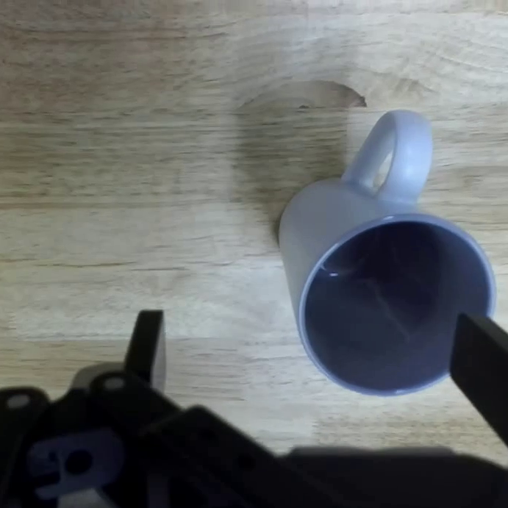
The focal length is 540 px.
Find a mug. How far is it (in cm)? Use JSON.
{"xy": [387, 269], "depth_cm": 33.2}
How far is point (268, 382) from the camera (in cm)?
39.0
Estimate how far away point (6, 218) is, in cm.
34.8
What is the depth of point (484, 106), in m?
0.325
